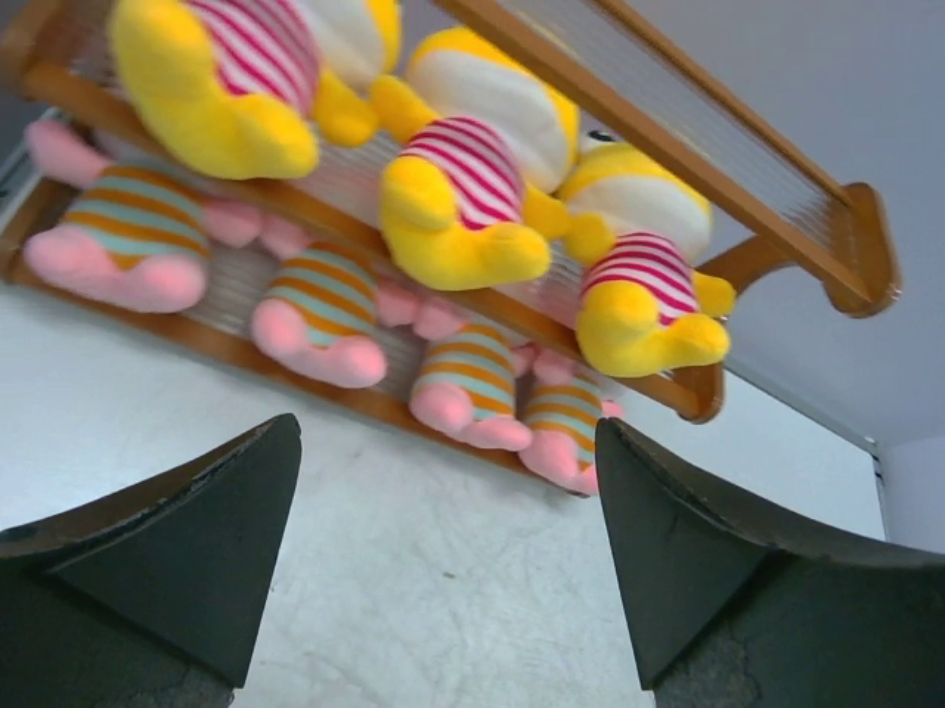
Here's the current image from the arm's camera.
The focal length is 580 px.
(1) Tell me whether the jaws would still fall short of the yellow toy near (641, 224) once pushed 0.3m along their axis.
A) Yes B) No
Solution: B
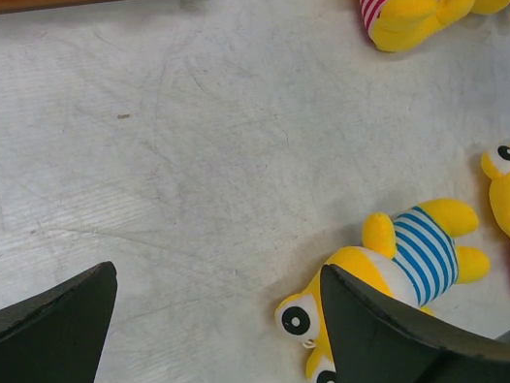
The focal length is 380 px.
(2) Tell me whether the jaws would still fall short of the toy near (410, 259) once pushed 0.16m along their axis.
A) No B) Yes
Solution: A
